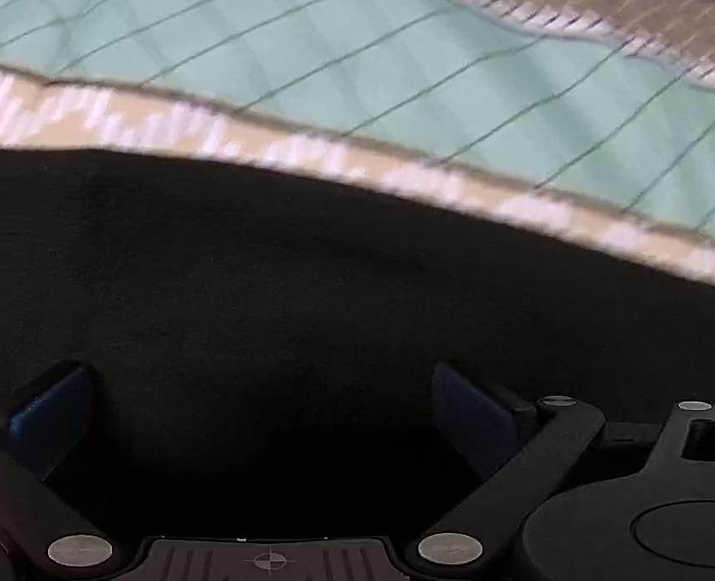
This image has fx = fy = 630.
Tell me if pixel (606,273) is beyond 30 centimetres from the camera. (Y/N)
N
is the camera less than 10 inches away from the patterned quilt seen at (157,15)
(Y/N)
Y
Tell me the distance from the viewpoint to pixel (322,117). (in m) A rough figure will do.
0.21
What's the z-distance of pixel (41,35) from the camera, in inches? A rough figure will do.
8
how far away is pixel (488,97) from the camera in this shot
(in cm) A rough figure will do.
22
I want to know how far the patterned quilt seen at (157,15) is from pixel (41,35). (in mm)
46
